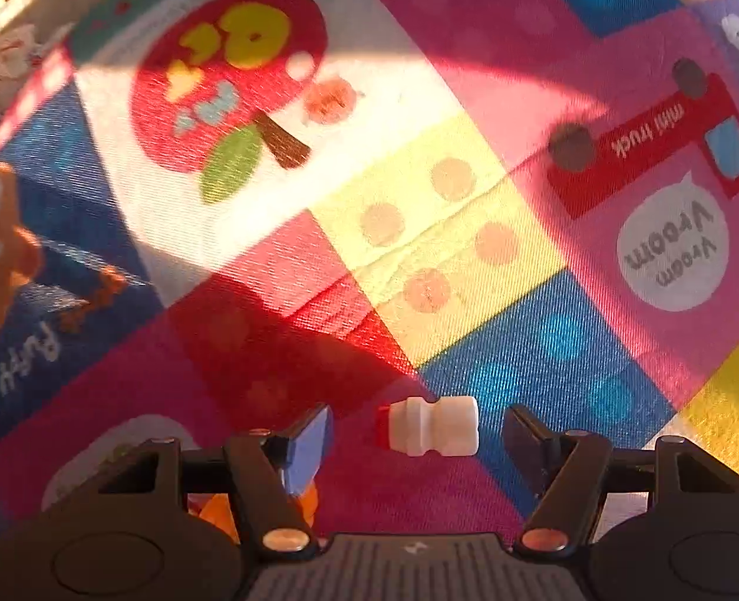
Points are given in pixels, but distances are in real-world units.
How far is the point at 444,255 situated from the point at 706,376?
0.523 ft

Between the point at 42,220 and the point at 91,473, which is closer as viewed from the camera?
the point at 91,473

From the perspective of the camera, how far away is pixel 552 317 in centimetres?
20.8

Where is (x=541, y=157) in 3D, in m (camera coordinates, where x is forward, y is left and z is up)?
(0.212, -0.090, 0.077)

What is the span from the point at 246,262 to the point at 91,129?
15.5cm

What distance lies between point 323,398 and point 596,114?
213 mm

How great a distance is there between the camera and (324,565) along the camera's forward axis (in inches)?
2.05

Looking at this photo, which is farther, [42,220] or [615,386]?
[42,220]

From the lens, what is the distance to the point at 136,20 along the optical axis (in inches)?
9.36

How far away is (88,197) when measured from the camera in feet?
0.76

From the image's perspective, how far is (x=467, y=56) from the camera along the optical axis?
0.21m

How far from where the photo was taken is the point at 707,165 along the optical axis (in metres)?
0.20

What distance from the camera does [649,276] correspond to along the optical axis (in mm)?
205

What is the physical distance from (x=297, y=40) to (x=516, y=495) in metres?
0.28

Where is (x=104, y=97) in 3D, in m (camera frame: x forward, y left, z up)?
(0.235, 0.183, 0.136)

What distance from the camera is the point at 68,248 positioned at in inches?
8.92

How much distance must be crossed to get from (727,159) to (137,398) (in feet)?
1.26

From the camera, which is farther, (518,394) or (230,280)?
(230,280)

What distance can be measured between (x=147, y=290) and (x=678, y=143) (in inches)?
12.63

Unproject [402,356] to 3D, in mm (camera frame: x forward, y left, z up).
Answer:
(214, -16, -27)

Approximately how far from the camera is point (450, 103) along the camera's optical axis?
0.21m
